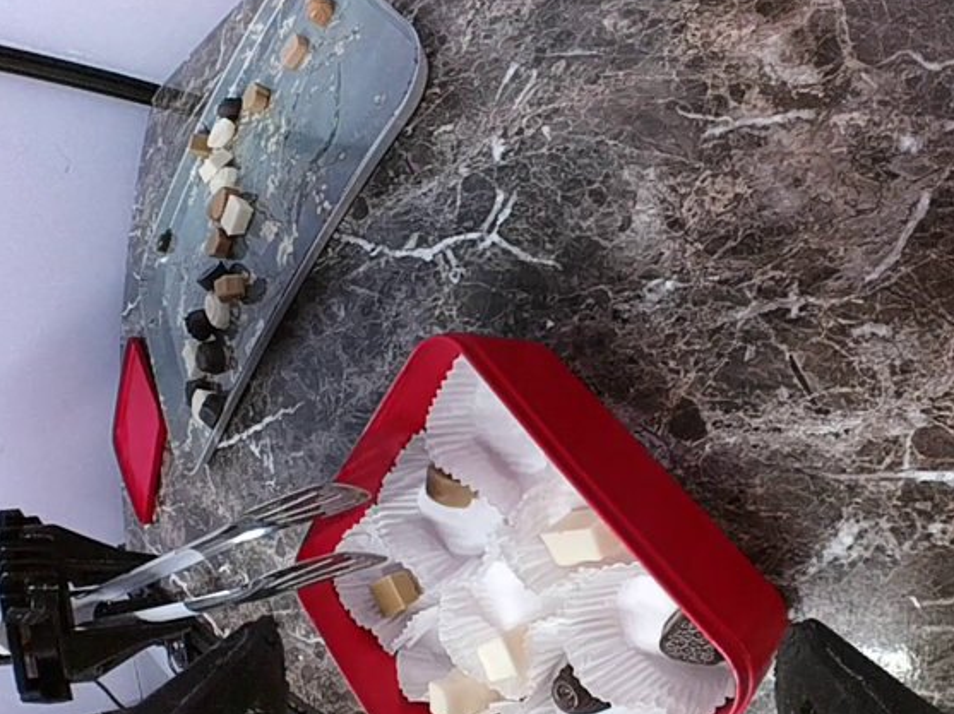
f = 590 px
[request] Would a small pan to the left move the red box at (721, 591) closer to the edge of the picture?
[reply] yes
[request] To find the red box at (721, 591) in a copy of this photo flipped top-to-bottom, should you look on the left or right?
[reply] right
